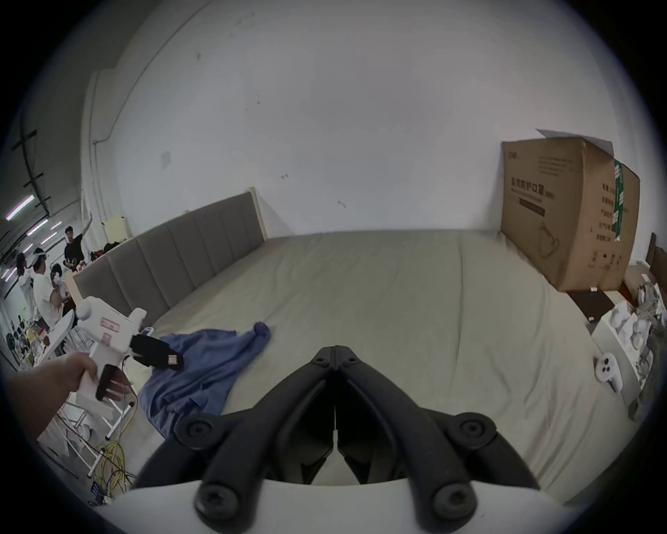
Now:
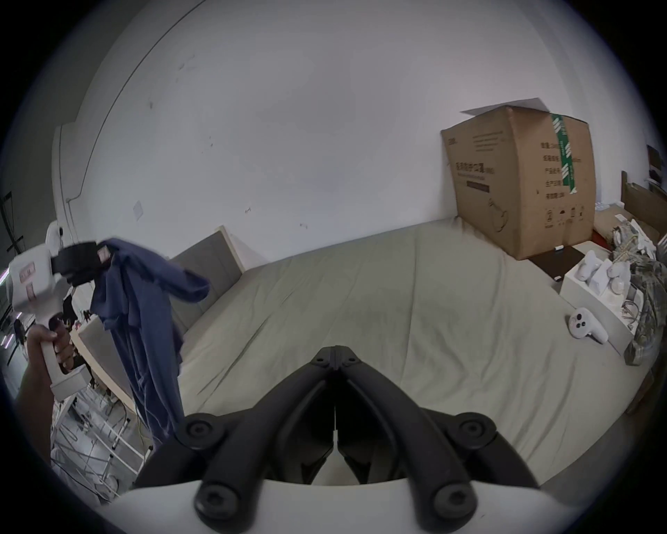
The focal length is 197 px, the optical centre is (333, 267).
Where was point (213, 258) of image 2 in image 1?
[237, 218]
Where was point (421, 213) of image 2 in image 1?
[465, 219]
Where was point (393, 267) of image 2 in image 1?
[437, 268]
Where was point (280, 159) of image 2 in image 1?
[331, 129]
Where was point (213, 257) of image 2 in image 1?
[237, 217]
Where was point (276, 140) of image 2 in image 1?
[330, 108]
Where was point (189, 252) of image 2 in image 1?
[213, 207]
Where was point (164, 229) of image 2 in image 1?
[189, 181]
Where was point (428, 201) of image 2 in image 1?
[475, 209]
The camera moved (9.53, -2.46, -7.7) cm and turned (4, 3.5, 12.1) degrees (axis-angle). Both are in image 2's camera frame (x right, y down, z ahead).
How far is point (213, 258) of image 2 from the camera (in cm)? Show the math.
Same point in image 1: (237, 218)
Lens distortion: too large to triangulate
Depth ~ 112.2 cm
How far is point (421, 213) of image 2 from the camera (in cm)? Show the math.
Same point in image 1: (465, 219)
Lens distortion: too large to triangulate
Depth ~ 103.6 cm
